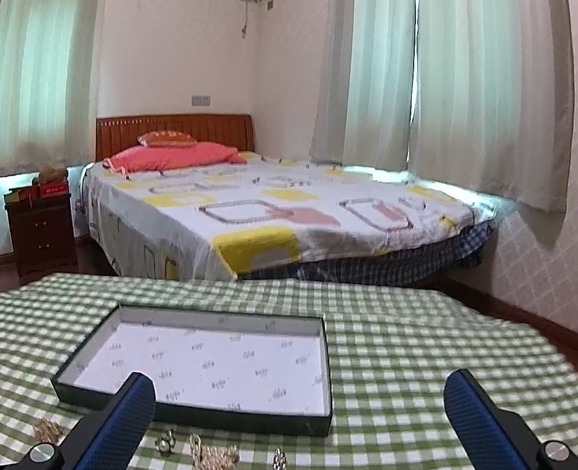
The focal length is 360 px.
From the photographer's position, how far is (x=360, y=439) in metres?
0.327

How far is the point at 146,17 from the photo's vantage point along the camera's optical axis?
2307 mm

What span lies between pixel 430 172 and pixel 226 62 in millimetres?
2052

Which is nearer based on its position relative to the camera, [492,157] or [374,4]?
[492,157]

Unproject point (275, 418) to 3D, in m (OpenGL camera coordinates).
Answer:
(-0.014, -0.180, -0.322)

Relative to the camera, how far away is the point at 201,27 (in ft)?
8.603

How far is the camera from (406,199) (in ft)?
4.770

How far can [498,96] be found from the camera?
4.637 ft

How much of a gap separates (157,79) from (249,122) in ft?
3.046

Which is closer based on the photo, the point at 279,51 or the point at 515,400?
the point at 515,400

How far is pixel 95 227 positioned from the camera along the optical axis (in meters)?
1.862

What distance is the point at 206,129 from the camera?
2861 millimetres

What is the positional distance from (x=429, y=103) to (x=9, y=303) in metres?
1.939

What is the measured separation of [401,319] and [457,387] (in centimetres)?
50.4

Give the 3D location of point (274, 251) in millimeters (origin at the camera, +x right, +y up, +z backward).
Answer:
(-34, -39, -826)

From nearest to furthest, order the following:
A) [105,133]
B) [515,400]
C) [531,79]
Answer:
[515,400] → [531,79] → [105,133]

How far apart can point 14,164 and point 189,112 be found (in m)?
1.457

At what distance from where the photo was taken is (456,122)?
1.601 m

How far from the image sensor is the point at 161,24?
241.0 centimetres

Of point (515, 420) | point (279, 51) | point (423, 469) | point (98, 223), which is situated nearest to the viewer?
point (515, 420)

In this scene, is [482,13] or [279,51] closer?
[482,13]

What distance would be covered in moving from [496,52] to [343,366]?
168.5 centimetres

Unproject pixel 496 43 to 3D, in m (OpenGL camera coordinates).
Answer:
(0.983, 0.968, -1.346)
